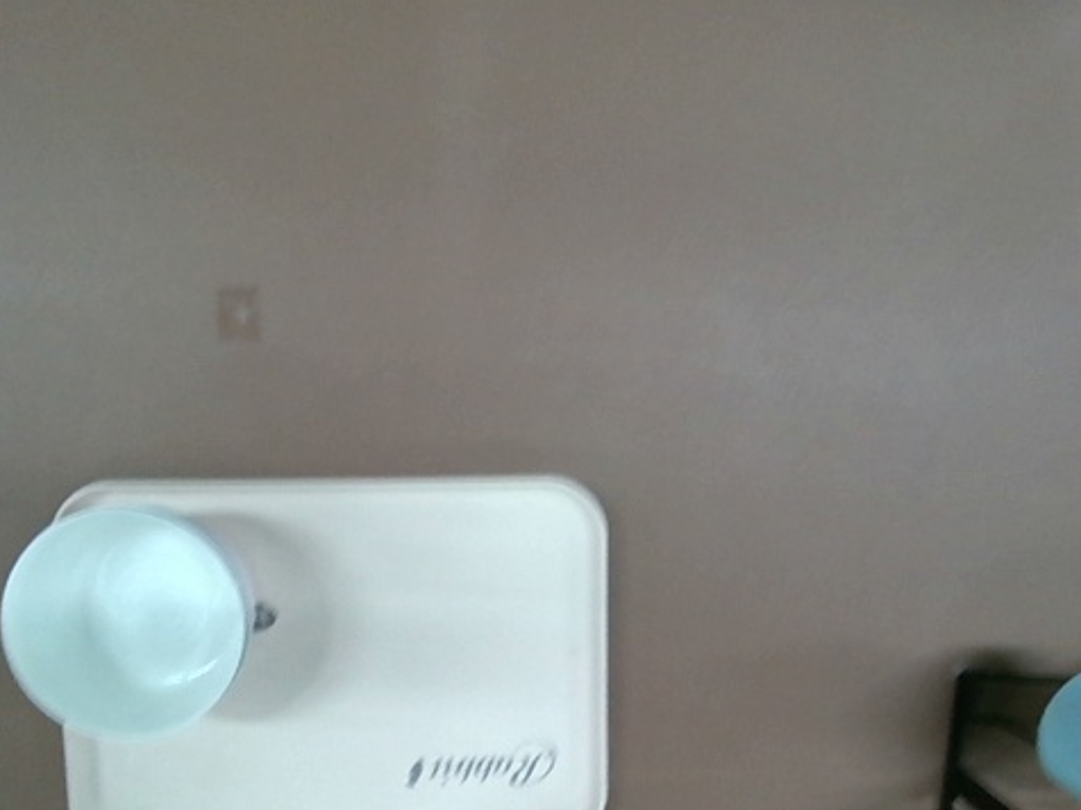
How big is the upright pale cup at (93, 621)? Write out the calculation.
True size ≈ 12.3 cm
Edge pixels: (1, 621), (250, 621)
Size in the image = 250 - 1 = 249 px
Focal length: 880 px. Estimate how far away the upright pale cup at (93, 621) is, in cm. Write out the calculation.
Depth = focal length · true size / size in the image = 880 · 12.3 / 249 = 43.5 cm
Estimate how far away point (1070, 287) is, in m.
0.510
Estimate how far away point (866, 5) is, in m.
0.483
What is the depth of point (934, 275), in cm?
50.4
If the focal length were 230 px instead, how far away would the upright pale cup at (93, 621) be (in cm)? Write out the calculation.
Depth = focal length · true size / size in the image = 230 · 12.3 / 249 = 11.4 cm
